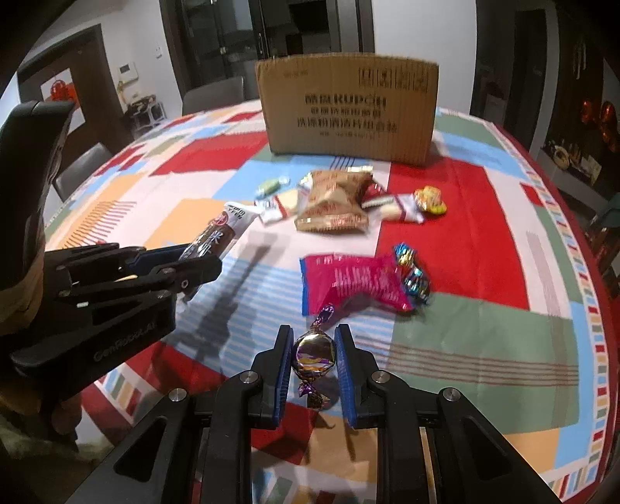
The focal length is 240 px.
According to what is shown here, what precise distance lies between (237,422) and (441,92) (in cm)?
160.5

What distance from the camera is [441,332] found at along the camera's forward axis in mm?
151

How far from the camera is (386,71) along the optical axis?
19.5 centimetres

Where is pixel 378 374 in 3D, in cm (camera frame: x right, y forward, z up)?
(2.2, 7.3, -3.6)

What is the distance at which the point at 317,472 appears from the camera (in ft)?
0.34

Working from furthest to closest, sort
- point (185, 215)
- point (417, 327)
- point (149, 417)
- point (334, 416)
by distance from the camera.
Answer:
point (185, 215)
point (417, 327)
point (334, 416)
point (149, 417)

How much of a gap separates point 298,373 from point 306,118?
0.30m

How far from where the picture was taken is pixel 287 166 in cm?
31.6

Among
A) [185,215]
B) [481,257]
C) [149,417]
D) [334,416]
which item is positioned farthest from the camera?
[185,215]

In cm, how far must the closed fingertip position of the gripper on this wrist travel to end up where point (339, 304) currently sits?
3.5

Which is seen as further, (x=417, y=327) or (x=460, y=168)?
(x=460, y=168)

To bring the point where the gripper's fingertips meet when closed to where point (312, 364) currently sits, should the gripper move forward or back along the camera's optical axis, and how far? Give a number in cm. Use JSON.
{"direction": "back", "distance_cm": 1.9}

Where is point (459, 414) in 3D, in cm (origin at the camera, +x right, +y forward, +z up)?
(4.3, 5.0, -4.3)

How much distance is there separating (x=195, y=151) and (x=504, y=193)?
0.57m

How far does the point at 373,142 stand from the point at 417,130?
0.06 metres

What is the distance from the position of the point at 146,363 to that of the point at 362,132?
351mm

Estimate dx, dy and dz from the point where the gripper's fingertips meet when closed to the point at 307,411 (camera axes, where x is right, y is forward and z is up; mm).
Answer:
(-5, 0, -53)

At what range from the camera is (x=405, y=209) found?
0.22m

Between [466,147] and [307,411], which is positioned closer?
[307,411]

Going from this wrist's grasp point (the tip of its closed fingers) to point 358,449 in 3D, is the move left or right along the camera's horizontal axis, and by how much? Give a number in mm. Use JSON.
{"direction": "right", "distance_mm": 26}

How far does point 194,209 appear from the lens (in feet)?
0.91

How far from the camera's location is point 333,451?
112 millimetres

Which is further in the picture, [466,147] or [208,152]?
[208,152]

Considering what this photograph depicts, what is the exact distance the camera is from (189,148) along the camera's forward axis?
450 mm

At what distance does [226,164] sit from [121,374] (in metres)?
0.34

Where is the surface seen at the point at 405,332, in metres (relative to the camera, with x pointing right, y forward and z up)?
(0.064, 0.156, -0.046)

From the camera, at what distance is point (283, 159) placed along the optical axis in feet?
1.08
